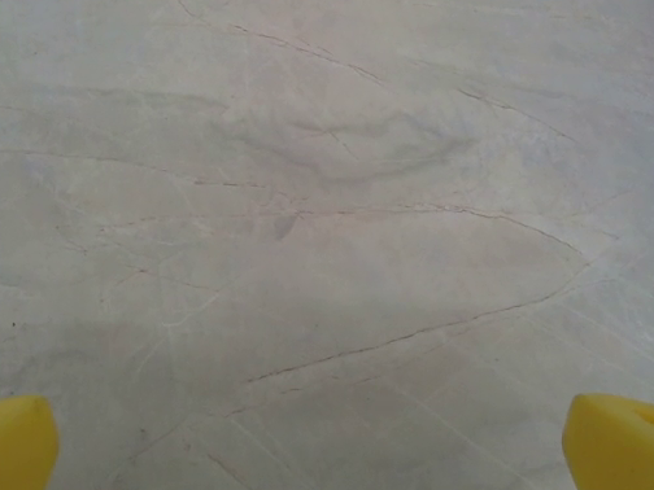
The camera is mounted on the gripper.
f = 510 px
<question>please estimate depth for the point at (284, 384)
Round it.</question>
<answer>Maybe 14 centimetres.</answer>
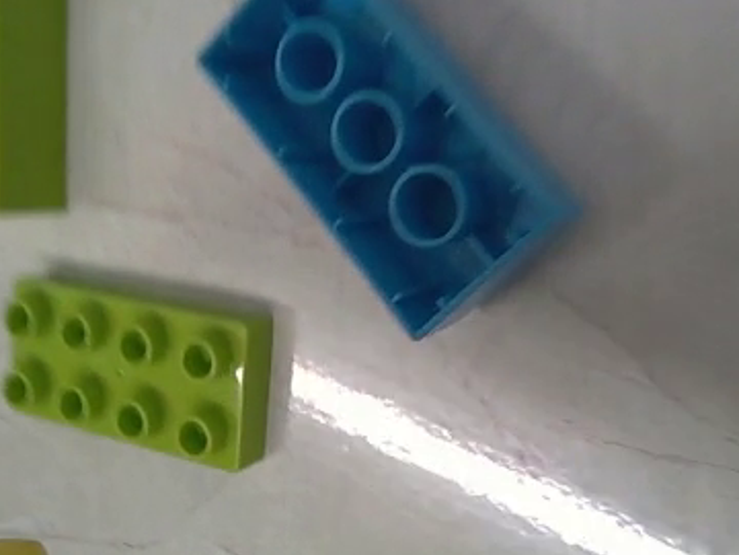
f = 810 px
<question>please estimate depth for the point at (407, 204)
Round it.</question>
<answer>Maybe 13 centimetres.</answer>
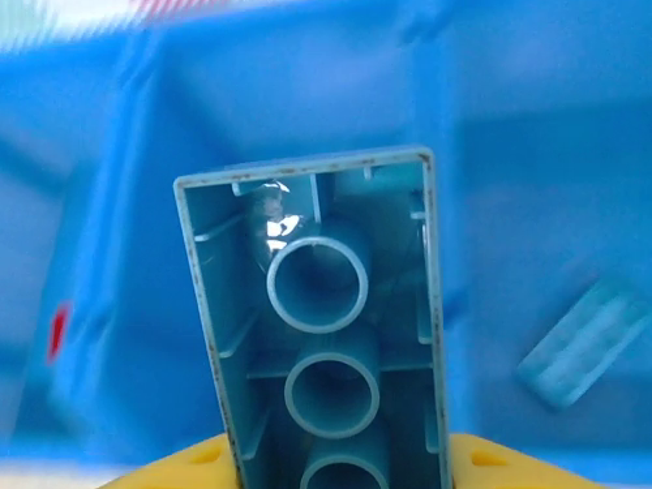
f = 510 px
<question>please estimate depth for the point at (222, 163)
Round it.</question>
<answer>Maybe 33 centimetres.</answer>
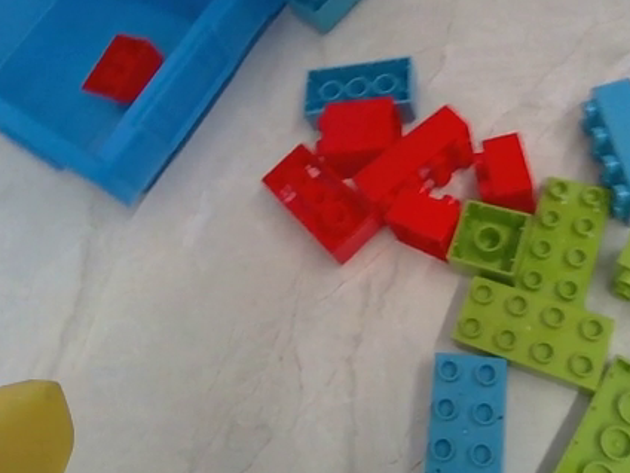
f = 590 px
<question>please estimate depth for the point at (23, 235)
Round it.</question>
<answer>Maybe 40 centimetres.</answer>
